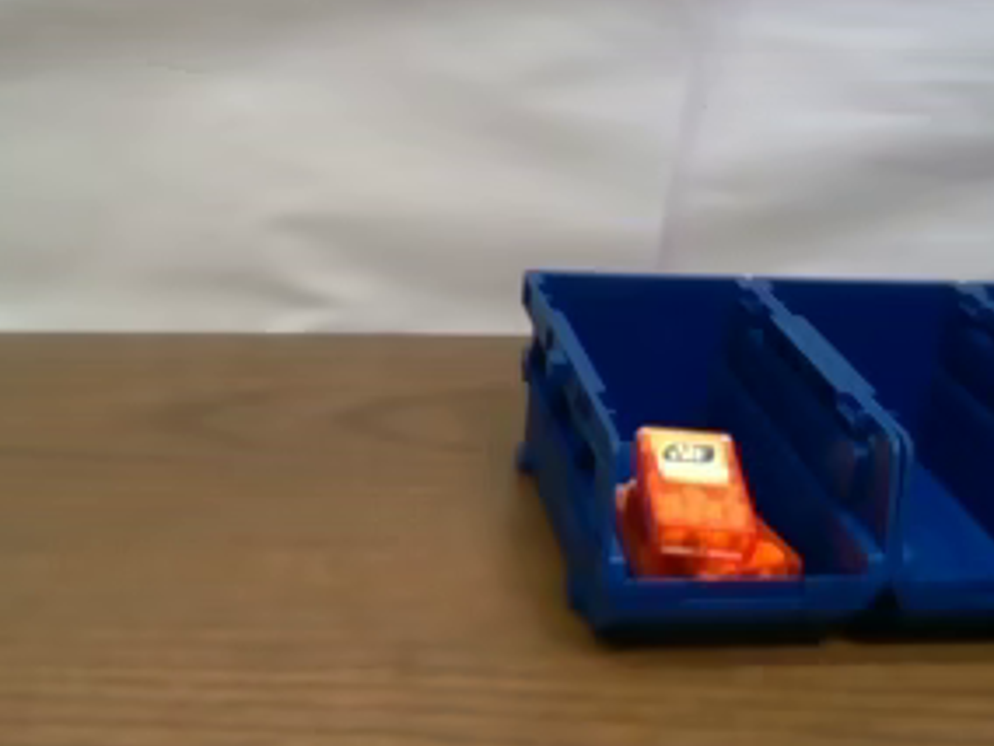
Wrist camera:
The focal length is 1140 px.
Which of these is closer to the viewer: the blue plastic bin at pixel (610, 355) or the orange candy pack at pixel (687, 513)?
the orange candy pack
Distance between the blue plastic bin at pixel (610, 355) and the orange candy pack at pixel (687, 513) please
0.122 meters
